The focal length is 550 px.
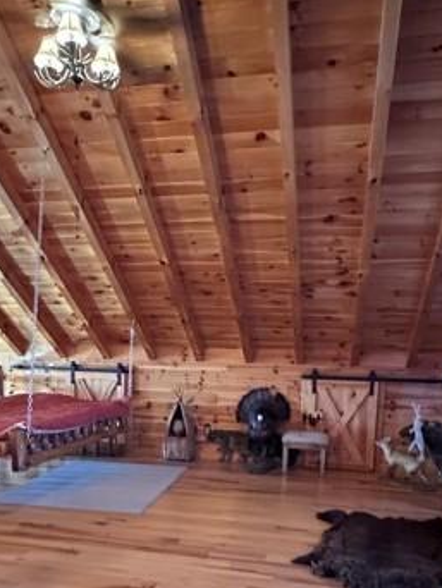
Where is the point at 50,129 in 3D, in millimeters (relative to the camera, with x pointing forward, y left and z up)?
(4607, 1311, 1179)

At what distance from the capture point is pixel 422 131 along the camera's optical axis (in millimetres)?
4218

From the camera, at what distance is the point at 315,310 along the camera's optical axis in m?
5.92

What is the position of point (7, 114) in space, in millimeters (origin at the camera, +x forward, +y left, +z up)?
(4668, 1654, 1306)

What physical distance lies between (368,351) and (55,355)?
4.05 meters

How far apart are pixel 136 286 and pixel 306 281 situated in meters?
1.84

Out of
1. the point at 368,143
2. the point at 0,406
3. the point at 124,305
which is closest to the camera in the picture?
the point at 368,143

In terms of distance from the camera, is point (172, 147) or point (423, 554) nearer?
point (423, 554)

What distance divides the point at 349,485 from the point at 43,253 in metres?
3.96

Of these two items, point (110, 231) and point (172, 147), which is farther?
point (110, 231)

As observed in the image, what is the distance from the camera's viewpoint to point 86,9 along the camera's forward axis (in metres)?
3.15

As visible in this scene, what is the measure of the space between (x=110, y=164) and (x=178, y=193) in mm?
590

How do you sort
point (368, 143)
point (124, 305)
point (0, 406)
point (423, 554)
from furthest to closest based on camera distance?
1. point (124, 305)
2. point (0, 406)
3. point (368, 143)
4. point (423, 554)

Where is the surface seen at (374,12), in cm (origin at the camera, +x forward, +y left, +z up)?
(377, -90, 158)

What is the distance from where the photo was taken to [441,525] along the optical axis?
4.05 meters

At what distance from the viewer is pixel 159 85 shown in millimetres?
4305

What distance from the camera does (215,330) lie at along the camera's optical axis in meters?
6.56

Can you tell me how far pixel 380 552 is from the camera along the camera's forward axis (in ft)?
11.1

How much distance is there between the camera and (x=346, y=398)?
6.46 m

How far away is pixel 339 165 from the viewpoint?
4.53m

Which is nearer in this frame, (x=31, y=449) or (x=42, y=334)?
(x=31, y=449)

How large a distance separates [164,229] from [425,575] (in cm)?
361

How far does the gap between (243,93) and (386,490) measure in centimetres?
382
